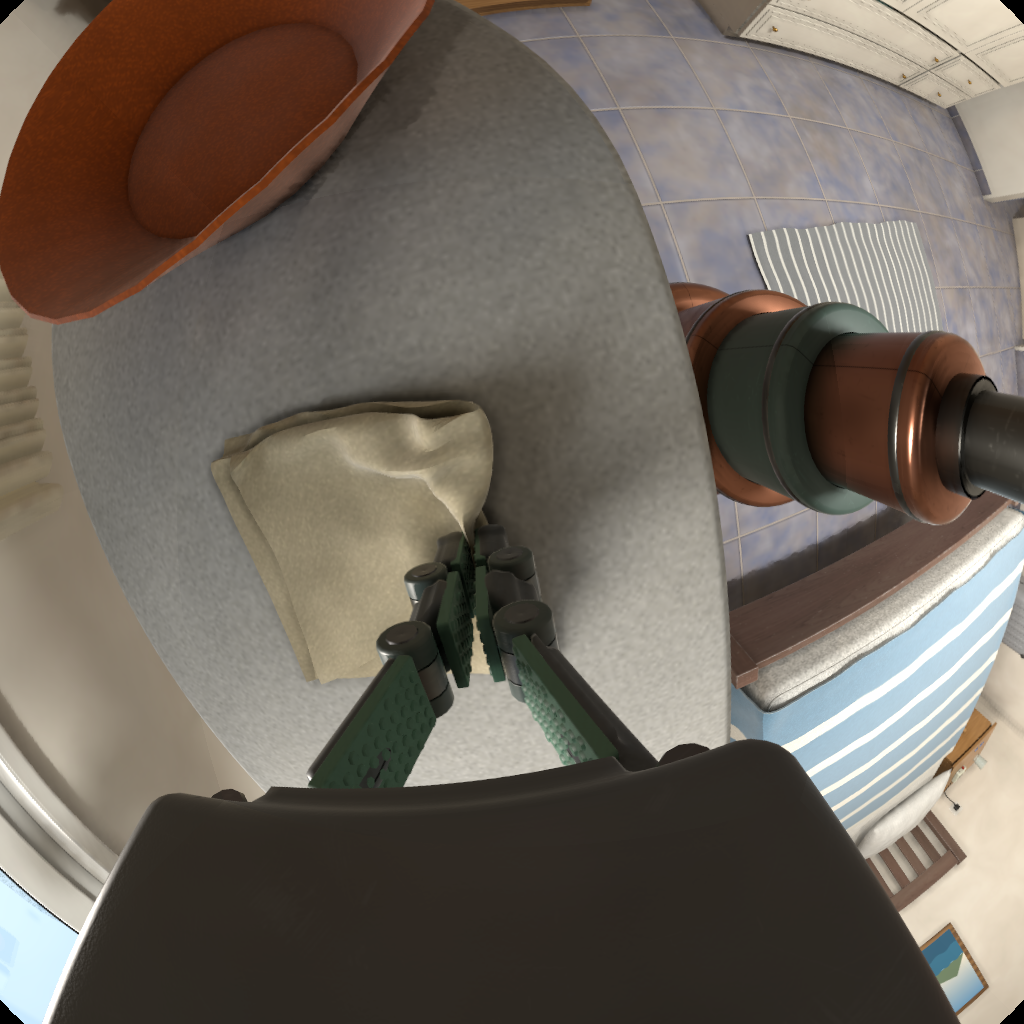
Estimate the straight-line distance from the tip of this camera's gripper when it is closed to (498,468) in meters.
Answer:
0.05

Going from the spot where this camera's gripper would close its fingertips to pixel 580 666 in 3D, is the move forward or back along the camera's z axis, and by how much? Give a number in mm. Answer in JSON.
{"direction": "forward", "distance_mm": 58}

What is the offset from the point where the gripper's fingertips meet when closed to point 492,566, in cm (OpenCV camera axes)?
(0.8, -0.6, -2.6)

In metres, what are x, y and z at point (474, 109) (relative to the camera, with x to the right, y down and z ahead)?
(-0.018, -0.191, 0.138)

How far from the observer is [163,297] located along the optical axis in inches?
5.98

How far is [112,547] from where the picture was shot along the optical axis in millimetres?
190

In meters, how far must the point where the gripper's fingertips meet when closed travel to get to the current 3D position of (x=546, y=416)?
0.07

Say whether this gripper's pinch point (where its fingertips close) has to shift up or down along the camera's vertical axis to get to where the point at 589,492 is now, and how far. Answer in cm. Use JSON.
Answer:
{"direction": "up", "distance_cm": 3.3}

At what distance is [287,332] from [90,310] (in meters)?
0.09

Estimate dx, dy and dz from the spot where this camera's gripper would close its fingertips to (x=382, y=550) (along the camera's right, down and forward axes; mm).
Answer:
(-46, -6, 23)

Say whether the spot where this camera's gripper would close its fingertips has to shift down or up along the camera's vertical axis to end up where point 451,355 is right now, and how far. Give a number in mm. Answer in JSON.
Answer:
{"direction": "up", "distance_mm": 92}

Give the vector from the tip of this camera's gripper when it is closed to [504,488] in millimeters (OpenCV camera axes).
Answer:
(11, -35, 26)

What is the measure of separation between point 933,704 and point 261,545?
1889mm

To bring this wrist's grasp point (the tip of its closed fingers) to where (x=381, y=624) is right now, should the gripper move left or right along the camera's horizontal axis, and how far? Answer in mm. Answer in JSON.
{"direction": "left", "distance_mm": 52}

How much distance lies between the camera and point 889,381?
11.20 inches

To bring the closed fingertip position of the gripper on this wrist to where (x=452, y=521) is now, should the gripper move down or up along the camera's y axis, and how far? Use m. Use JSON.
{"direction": "up", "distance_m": 0.020}

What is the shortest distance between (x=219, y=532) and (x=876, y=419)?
0.54 meters

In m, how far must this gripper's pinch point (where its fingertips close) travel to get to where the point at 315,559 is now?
0.09

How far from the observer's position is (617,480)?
0.20m

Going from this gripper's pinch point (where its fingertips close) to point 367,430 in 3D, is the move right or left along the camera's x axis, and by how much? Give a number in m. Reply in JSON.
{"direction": "left", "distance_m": 0.043}
